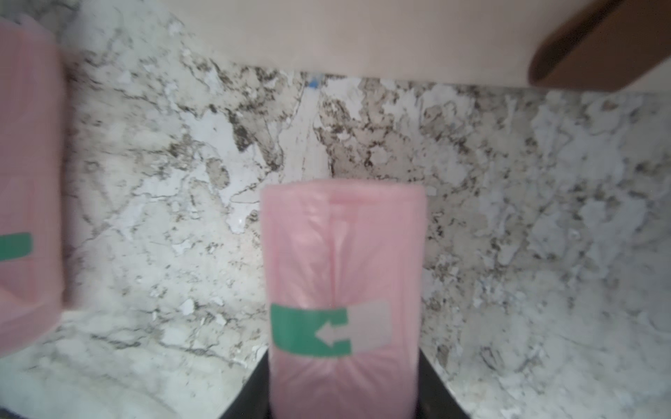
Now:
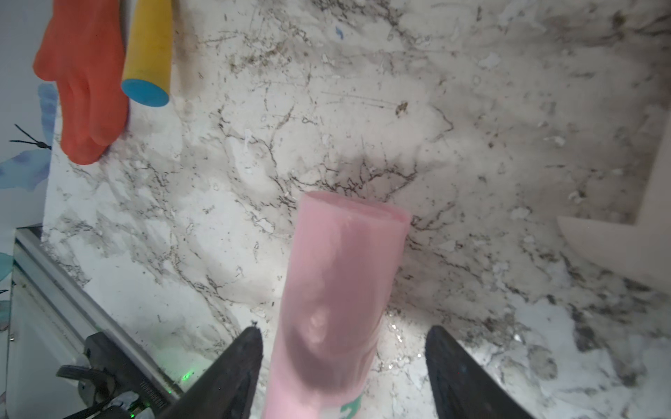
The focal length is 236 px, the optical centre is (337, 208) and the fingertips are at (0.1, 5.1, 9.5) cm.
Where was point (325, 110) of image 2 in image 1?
out of view
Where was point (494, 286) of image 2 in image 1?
[169, 109]
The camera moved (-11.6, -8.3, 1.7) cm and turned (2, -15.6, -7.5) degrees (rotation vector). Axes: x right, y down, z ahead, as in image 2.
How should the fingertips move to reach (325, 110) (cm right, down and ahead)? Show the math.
Match in image 1: out of view, so can't triangulate
Estimated depth ≈ 14.1 cm
Right of the camera ≈ -0.7 cm
Down from the camera ≈ -5.5 cm
Offset = (right, down, depth) - fingertips = (-0.7, -5.5, 14.1) - (0.1, 5.1, 9.5) = (-0.8, -10.6, 4.6) cm
If I closed now, would that point be between the fingertips? no
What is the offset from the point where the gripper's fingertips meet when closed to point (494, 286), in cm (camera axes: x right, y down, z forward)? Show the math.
Match in image 1: (169, 109)
Lens distortion: small
Corrected for the turn = (169, 109) rotated by (-2, 15.6, 7.5) degrees = (264, 116)
Shift in x = 264 - 494 = -230 px
Pixels from centre = 264 - 337 = -73 px
Depth = (focal length × move right - pixels from centre × move ahead) / shift = (236 × (-11.6) - (-73) × 1.7) / (-230) = (-2737.6 - (-124.1)) / (-230) = -2613.5 / (-230) = 11.4 cm
Right of the camera ≈ 7.6 cm
Down from the camera ≈ 3.5 cm
Offset = (right, down, depth) - fingertips = (7.6, 3.5, 11.4) - (0.1, 5.1, 9.5) = (7.5, -1.6, 1.9) cm
If I closed now, would that point be between the fingertips? no
